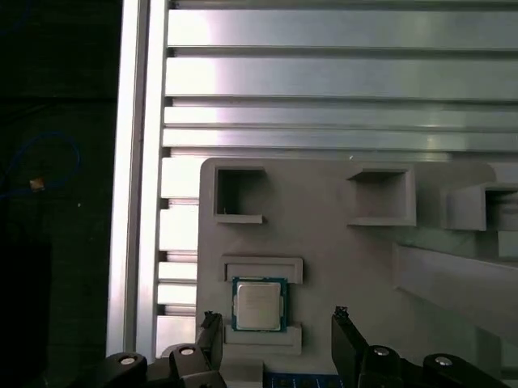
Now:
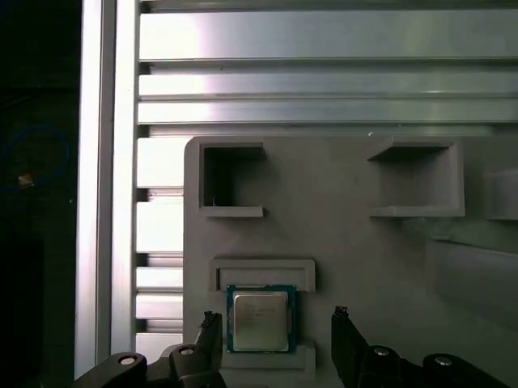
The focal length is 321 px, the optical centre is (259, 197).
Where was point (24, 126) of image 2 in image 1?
[37, 133]
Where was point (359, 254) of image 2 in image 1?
[339, 254]
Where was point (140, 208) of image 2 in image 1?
[163, 215]
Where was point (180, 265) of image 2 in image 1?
[195, 261]
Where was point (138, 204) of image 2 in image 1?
[161, 211]
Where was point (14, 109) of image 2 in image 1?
[28, 116]
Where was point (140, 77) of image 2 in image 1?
[165, 108]
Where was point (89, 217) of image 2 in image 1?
[121, 220]
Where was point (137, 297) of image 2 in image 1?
[159, 286]
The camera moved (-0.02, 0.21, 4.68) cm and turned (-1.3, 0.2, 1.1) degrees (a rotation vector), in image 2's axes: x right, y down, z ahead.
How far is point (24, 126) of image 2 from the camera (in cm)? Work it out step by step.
In image 1: (37, 133)
Lens distortion: small
Without the rotation = (37, 133) rotated by (1.3, -0.2, -1.1) degrees = (33, 130)
Disparity in x = 33 - 24 = 9 px, too small to triangulate
Estimated depth ≈ 108.7 cm
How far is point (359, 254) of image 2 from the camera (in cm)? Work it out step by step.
In image 1: (339, 254)
Lens distortion: small
Without the rotation = (339, 254) rotated by (1.3, -0.2, -1.1) degrees = (339, 245)
Disparity in x = 339 - 359 = -20 px
Pixels from centre = 339 - 259 = 80 px
Depth = (focal length * move right - pixels from centre * move ahead) / disparity = (321 * (-0.02) - 80 * 4.68) / (-20) = (-6.42 - 374.4) / (-20) = -380.82 / (-20) = 19.0 cm
